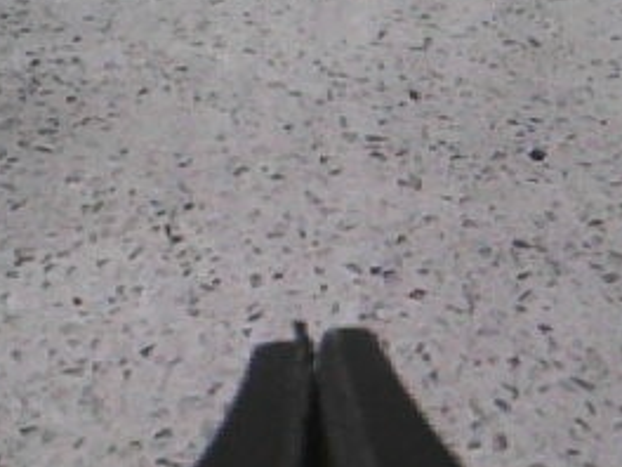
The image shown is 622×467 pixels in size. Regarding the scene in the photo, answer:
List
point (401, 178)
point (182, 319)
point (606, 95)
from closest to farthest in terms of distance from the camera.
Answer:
point (182, 319), point (401, 178), point (606, 95)

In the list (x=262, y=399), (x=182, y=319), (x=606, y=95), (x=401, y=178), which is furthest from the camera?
(x=606, y=95)

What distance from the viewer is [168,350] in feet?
0.574

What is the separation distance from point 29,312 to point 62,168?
1.32 inches

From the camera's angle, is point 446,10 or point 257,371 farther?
point 446,10

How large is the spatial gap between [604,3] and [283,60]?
0.248ft

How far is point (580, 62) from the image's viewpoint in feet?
0.769

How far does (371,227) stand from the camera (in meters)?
0.196

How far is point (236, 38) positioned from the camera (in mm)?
235

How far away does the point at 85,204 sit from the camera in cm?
19.7

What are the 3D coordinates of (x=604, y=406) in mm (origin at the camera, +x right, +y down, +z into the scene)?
(43, 25, 172)

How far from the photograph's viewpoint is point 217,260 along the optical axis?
189 mm

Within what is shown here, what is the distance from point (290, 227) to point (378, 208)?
0.016 metres

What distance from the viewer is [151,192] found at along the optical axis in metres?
0.200

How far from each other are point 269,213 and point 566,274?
0.165ft

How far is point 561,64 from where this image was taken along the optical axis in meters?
0.233

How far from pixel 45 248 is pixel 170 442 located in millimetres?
43

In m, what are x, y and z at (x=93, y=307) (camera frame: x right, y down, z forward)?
(-0.034, 0.011, 0.180)

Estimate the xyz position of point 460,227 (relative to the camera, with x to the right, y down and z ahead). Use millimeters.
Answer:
(26, -1, 197)

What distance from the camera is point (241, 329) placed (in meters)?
0.178

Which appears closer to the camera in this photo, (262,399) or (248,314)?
(262,399)

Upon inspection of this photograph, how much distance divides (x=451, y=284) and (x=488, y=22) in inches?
3.11

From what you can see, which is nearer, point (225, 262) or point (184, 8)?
point (225, 262)
